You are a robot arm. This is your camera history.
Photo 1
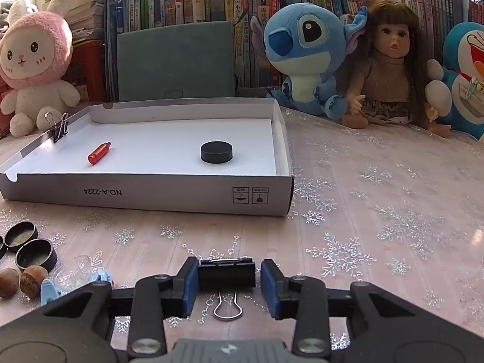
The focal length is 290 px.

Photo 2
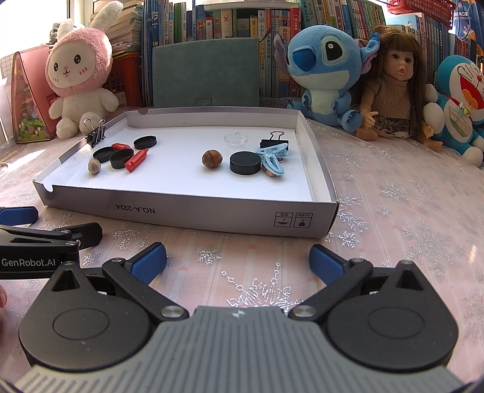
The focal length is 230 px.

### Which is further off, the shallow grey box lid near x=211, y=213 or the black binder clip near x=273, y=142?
The farther one is the black binder clip.

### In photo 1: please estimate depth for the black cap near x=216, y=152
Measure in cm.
Its depth is about 28.6 centimetres.

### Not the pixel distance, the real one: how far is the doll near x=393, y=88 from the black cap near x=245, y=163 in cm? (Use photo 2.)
Somewhere around 33.8 centimetres.

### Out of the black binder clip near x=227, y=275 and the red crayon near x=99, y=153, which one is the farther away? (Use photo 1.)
Probably the red crayon.

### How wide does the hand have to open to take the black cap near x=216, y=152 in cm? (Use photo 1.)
About 3.2 centimetres.

